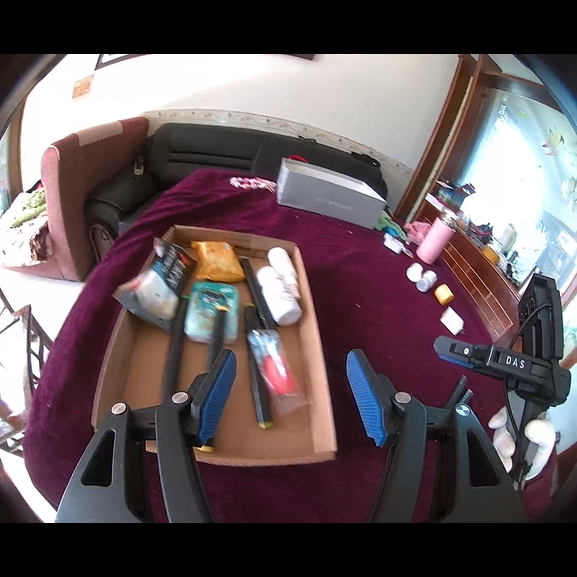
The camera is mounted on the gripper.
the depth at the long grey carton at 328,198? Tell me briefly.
About 20.2 inches.
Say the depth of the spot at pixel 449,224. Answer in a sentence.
It's 18.7 inches away.
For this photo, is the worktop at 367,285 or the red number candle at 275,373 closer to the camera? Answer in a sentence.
It looks like the red number candle is nearer.
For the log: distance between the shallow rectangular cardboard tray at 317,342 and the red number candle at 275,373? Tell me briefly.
2.1 inches
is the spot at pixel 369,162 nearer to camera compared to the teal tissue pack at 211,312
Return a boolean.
false
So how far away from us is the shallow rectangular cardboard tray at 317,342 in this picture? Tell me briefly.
8.8 inches from the camera.
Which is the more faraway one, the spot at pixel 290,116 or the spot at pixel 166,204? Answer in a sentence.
The spot at pixel 290,116, it's more distant.
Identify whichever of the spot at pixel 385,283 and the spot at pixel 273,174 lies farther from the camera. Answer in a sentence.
It would be the spot at pixel 273,174.
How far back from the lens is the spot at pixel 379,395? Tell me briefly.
Somewhere near 3.0 inches.
